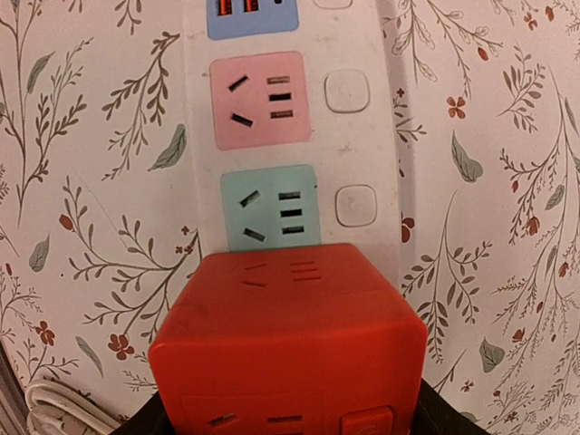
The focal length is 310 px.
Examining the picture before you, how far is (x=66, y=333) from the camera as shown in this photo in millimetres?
150

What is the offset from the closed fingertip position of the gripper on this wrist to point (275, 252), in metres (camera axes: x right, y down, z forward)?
(-0.007, -0.040, 0.015)

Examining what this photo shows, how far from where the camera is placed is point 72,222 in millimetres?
138

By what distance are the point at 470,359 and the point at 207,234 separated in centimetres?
17.7

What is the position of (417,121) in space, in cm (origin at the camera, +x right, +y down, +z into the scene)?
(6.0, -4.5, 13.5)

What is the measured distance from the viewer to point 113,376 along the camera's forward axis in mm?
156

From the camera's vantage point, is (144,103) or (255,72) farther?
(144,103)

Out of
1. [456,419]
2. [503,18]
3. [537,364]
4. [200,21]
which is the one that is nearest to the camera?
[456,419]

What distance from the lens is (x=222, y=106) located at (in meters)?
0.104

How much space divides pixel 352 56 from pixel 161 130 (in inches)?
3.55

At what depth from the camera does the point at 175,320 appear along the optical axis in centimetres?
6.2

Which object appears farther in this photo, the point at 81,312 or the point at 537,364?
the point at 537,364

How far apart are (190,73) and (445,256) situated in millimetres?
147

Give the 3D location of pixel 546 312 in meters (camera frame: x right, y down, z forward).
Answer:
(0.181, 0.068, 0.159)

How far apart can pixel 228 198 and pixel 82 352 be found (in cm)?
15.2

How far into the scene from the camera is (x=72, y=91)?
0.413ft

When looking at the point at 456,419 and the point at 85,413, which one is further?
the point at 85,413

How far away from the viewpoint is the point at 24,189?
0.134 meters

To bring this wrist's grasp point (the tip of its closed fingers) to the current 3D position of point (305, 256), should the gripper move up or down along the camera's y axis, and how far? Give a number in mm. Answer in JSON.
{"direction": "up", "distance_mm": 39}

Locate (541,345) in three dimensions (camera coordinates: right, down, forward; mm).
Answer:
(188, 98, 165)

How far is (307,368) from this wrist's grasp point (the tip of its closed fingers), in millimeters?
44

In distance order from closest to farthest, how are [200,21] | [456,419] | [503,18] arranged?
[456,419], [200,21], [503,18]

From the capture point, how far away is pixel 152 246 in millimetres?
142

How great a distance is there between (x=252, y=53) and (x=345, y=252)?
0.078 m

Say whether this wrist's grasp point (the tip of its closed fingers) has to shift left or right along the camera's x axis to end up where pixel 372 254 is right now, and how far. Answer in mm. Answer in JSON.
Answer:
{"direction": "right", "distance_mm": 30}

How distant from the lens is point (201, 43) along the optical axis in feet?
0.324

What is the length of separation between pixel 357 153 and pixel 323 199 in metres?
0.021
